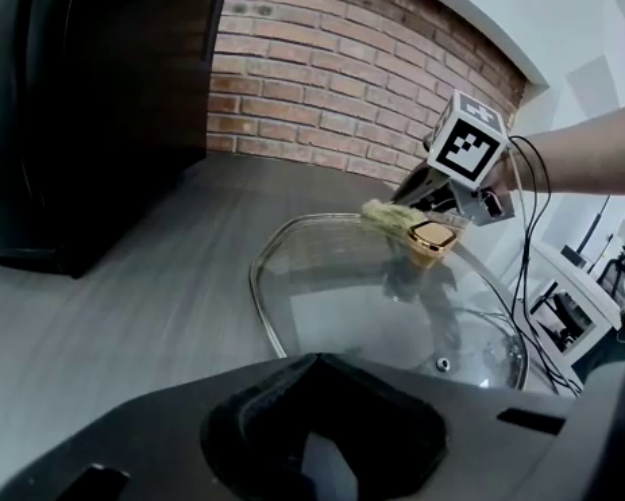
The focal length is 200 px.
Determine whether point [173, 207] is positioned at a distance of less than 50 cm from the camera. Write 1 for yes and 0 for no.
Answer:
1
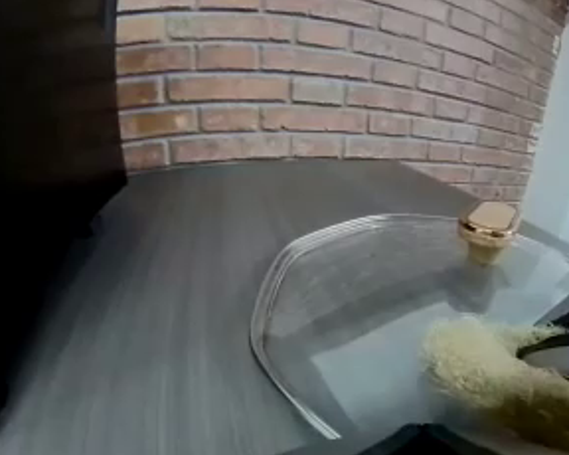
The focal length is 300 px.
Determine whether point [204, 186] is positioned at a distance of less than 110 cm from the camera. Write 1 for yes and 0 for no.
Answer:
1
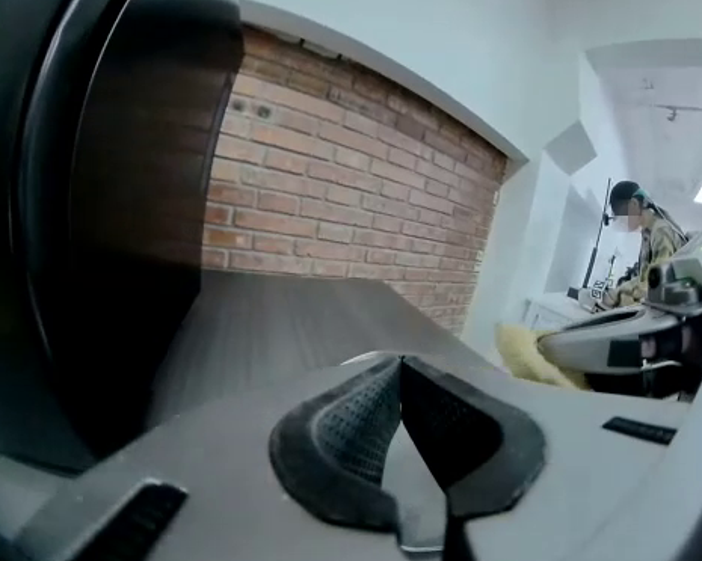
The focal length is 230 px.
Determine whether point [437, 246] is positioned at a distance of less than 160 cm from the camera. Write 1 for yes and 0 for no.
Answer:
1
